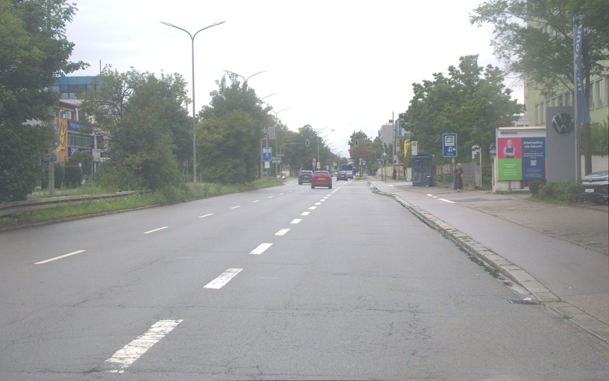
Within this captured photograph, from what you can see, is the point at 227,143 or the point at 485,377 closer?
the point at 485,377

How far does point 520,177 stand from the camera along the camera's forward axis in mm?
55711

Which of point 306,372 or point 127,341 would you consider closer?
point 306,372

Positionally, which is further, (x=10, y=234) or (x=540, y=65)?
(x=540, y=65)

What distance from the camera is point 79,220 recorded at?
31.5 metres

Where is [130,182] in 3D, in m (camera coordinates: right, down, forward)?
(-6.98, -0.16, 44.09)

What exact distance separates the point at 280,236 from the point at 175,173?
23969 millimetres

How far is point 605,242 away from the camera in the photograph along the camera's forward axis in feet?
70.8

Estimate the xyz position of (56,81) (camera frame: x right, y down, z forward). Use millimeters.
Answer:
(-6555, -2778, 28995)

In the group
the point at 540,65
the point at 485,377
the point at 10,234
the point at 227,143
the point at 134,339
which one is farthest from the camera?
the point at 227,143

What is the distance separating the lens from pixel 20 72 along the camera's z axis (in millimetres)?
28383

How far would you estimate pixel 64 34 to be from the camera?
2742cm

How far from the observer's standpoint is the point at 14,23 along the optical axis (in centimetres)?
2432

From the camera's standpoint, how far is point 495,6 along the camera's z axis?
40490 millimetres

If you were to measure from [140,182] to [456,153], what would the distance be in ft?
109

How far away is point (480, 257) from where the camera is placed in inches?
803

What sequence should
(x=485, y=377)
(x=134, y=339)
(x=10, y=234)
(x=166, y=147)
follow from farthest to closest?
(x=166, y=147) → (x=10, y=234) → (x=134, y=339) → (x=485, y=377)

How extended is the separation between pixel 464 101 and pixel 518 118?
8.97 metres

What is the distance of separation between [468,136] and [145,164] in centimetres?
3283

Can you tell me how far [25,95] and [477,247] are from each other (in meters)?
12.6

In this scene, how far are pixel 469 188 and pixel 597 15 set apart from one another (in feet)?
139

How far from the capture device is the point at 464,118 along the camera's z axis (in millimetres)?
68182

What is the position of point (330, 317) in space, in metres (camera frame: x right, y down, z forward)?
(0.30, 1.38, 11.59)
